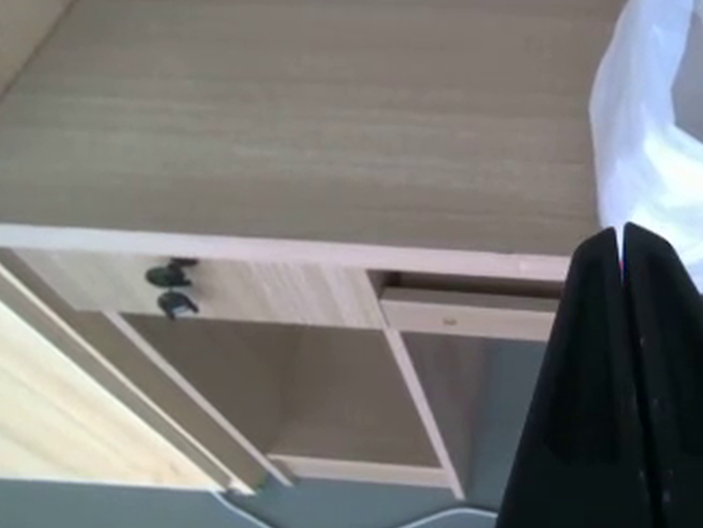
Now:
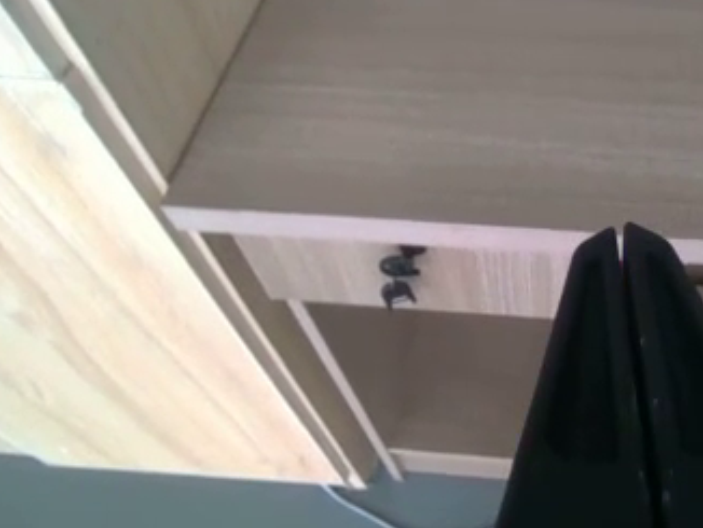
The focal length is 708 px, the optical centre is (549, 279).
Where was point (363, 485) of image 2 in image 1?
[251, 491]
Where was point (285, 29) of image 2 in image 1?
[82, 40]
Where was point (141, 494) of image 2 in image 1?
[32, 501]
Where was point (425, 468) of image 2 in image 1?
[317, 474]
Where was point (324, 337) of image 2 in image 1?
[155, 347]
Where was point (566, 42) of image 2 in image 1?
[358, 50]
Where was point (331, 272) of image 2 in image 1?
[118, 284]
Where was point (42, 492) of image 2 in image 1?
out of view
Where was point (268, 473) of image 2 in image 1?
[145, 479]
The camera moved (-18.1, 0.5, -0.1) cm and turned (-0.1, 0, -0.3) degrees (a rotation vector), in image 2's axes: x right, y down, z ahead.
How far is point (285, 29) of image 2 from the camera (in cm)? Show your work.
Same point in image 1: (82, 40)
Lens distortion: small
Corrected for the turn = (82, 40) rotated by (0.1, 0, 0.3) degrees = (83, 36)
Disparity in x = 83 - 285 = -202 px
Pixels from centre = 83 - 549 = -466 px
Depth = (focal length * move right - pixels from centre * move ahead) / disparity = (708 * (-18.1) - (-466) * (-0.1)) / (-202) = (-12814.8 - 46.6) / (-202) = -12861.4 / (-202) = 63.7 cm
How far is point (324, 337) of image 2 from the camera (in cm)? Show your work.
Same point in image 1: (155, 347)
Lens distortion: small
Corrected for the turn = (155, 347) rotated by (0.1, 0, 0.3) degrees = (155, 344)
Disparity in x = 155 - 324 = -169 px
Pixels from centre = 155 - 549 = -394 px
Depth = (focal length * move right - pixels from centre * move ahead) / disparity = (708 * (-18.1) - (-394) * (-0.1)) / (-169) = (-12814.8 - 39.4) / (-169) = -12854.2 / (-169) = 76.1 cm
